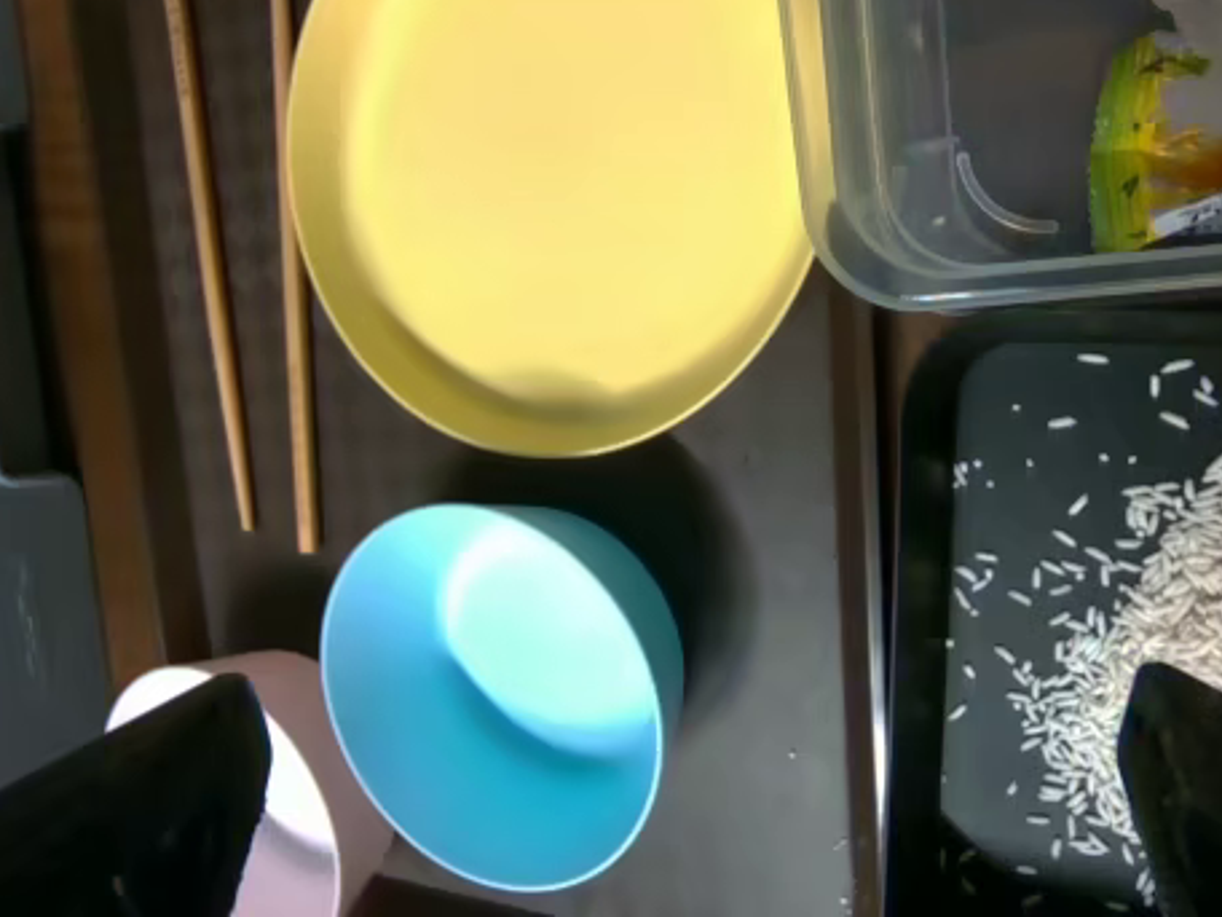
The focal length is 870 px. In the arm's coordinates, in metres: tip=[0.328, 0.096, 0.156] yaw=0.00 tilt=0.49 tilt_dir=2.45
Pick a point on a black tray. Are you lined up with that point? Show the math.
Black tray: pixel (1000, 365)
Going straight down, the gripper lands at: (897, 491)
Gap right in the picture ≈ 0.025 m
Gap up in the picture ≈ 0.035 m
Picture right, in the arm's axes = (cos(yaw), sin(yaw)) = (cos(0.00), sin(0.00)) = (1.000, 0.000)
Picture up, in the arm's axes = (-sin(yaw), cos(yaw)) = (0.000, 1.000)
Move = gap right × picture right + gap up × picture up = 0.025 × (1.000, 0.000) + 0.035 × (0.000, 1.000) = (0.025, 0.035) m
Goal = tip + move = (0.328, 0.096) + (0.025, 0.035) = (0.353, 0.131) m
Length of the move = √(0.025² + 0.035²) = 0.043 m
Lined up (within 0.02 m)? 0.043 ≥ 0.02, so no
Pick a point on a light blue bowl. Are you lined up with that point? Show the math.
Light blue bowl: pixel (502, 652)
Going straight down, the gripper lands at: (897, 491)
Gap right in the picture ≈ -0.135 m
Gap up in the picture ≈ -0.071 m
Picture right, in the arm's axes = (cos(yaw), sin(yaw)) = (cos(0.00), sin(0.00)) = (1.000, 0.000)
Picture up, in the arm's axes = (-sin(yaw), cos(yaw)) = (0.000, 1.000)
Move = gap right × picture right + gap up × picture up = -0.135 × (1.000, 0.000) + (-0.071) × (0.000, 1.000) = (-0.135, -0.071) m
Goal = tip + move = (0.328, 0.096) + (-0.135, -0.071) = (0.193, 0.025) m
Length of the move = √((-0.135)² + (-0.071)²) = 0.153 m
Lined up (within 0.02 m)? 0.153 ≥ 0.02, so no
